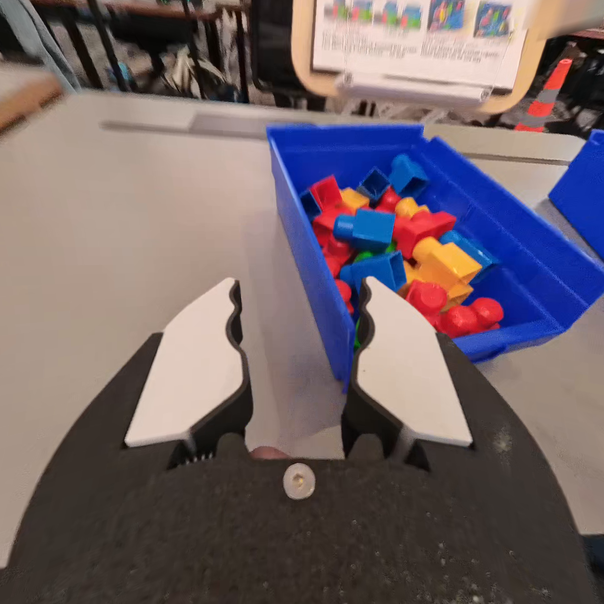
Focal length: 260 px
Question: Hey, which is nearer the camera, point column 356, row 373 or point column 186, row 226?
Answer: point column 356, row 373

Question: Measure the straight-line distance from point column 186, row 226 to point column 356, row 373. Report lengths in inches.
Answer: 13.1

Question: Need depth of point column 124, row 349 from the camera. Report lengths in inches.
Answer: 9.2

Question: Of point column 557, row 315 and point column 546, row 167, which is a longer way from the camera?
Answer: point column 546, row 167

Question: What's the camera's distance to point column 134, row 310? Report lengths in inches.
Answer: 10.2

